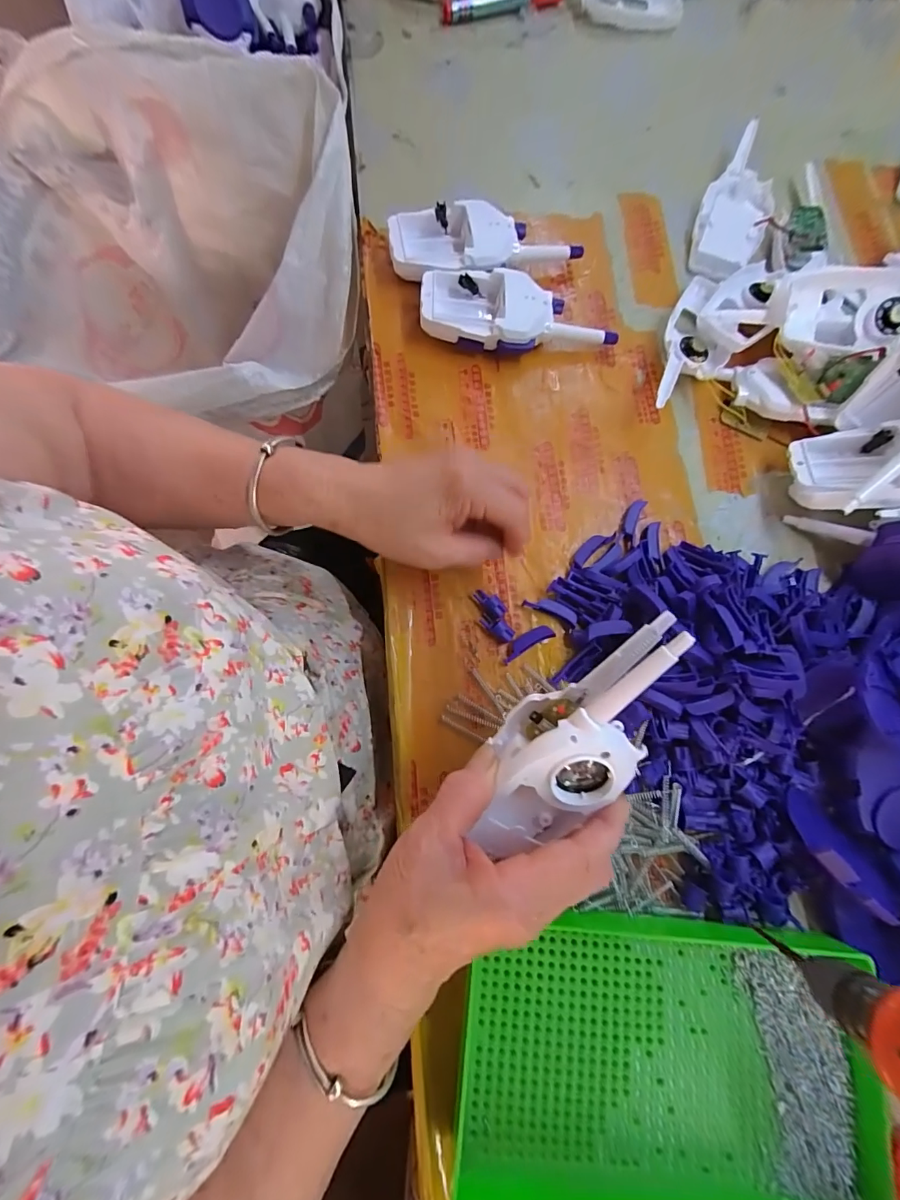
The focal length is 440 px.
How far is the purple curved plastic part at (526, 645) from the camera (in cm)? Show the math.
Opposite edges: (504, 659), (554, 630)
Real size ≈ 4.3 cm
Apparent size = sqrt((554 - 504)^2 + (659 - 630)^2) = 58 px
Distance = focal length * real size / apparent size = 440 * 4.3 / 58 = 32.6 cm
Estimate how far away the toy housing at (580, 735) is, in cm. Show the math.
Opposite edges: (669, 612), (487, 855)
Real size ≈ 15.5 cm
Apparent size = sqrt((669 - 487)^2 + (855 - 612)^2) = 304 px
Distance = focal length * real size / apparent size = 440 * 15.5 / 304 = 22.4 cm
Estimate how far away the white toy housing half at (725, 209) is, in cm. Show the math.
Opposite edges: (756, 119), (701, 276)
Real size ≈ 15.8 cm
Apparent size = sqrt((756 - 701)^2 + (276 - 119)^2) = 166 px
Distance = focal length * real size / apparent size = 440 * 15.8 / 166 = 41.9 cm
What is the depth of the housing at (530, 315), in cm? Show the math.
Opposite edges: (425, 333), (617, 333)
Real size ≈ 16.5 cm
Apparent size = 617 - 425 = 192 px
Distance = focal length * real size / apparent size = 440 * 16.5 / 192 = 37.8 cm
